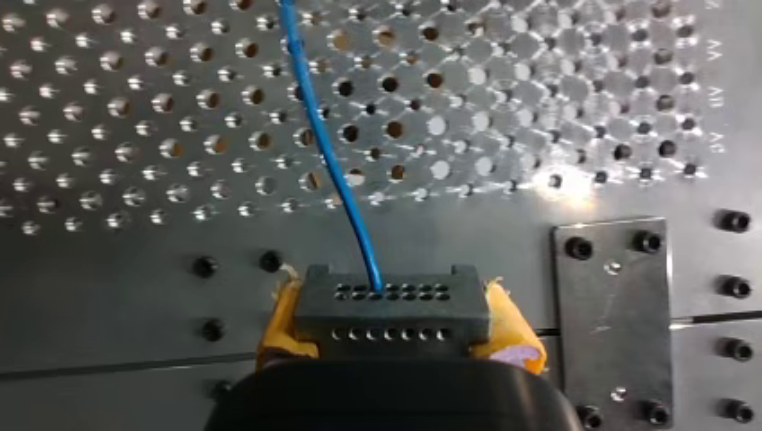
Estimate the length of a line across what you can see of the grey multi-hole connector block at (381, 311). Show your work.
Actual size ≈ 4.0 cm
Opposite edges: (295, 311), (487, 311)
Size in pixels = 487 − 295 = 192 px
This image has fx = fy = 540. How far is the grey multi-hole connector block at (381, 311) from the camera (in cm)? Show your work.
Distance from the camera = focal length × actual size ÷ size in pixels = 540 × 4.0 ÷ 192 = 11.2 cm
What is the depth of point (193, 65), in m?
0.239
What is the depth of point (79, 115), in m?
0.243
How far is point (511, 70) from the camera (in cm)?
23.8
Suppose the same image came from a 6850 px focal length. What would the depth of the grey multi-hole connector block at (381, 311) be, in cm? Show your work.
Distance from the camera = focal length × actual size ÷ size in pixels = 6850 × 4.0 ÷ 192 = 142.7 cm
